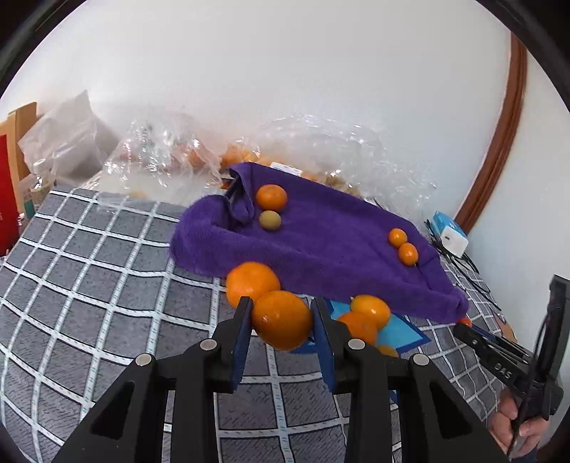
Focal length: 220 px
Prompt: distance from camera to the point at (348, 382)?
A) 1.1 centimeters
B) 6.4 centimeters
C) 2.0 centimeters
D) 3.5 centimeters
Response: B

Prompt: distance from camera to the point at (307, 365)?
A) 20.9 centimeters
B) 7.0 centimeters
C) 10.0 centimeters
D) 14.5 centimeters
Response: D

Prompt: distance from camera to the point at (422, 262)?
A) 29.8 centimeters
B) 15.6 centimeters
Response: A

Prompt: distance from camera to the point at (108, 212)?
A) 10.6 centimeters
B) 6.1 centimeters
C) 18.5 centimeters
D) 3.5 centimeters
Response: C

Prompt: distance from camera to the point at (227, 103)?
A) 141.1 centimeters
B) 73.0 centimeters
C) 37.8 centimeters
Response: C

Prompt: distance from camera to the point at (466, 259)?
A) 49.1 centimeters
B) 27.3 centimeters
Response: A

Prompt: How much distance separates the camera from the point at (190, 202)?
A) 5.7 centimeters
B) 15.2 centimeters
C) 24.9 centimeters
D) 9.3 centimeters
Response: C

